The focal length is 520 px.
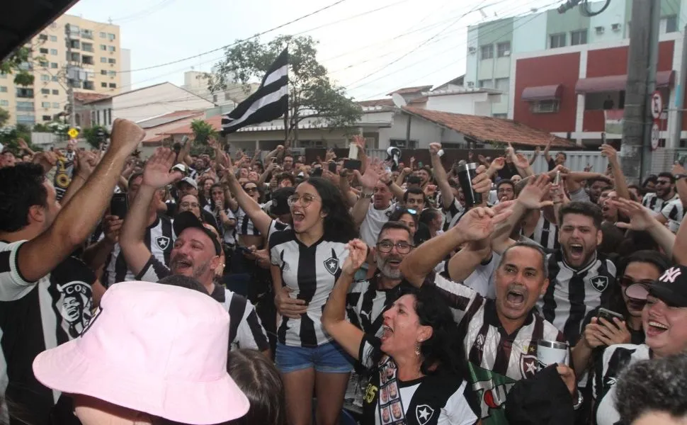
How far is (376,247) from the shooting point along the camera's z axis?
3455 millimetres

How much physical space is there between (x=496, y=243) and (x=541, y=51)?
31.3m

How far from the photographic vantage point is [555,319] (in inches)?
144

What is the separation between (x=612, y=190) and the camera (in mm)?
6344

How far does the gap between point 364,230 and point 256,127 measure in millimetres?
26218

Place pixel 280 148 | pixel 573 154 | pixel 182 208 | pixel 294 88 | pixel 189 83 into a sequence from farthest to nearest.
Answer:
pixel 189 83 → pixel 294 88 → pixel 573 154 → pixel 280 148 → pixel 182 208

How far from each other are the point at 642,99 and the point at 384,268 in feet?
20.3

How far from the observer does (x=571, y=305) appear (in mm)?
3629

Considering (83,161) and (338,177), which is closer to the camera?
(83,161)

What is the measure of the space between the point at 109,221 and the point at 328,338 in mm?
1685

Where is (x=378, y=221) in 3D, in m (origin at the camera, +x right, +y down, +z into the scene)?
(0.40, 0.10, 5.88)

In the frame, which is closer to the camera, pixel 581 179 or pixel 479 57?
pixel 581 179

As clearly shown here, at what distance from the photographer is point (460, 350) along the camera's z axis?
103 inches

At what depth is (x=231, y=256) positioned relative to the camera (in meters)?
6.89

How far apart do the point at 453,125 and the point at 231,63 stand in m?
11.3

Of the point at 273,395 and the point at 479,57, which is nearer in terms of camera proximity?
the point at 273,395

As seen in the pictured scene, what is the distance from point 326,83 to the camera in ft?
83.5

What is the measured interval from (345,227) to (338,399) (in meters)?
1.22

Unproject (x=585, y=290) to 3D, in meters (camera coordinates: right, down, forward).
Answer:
(1.72, 0.55, 3.66)

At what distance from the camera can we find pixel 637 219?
12.0 feet

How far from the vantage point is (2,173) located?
2.54m

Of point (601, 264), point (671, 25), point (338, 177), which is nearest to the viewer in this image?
point (601, 264)

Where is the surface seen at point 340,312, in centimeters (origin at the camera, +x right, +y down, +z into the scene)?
(-2, 58, 302)
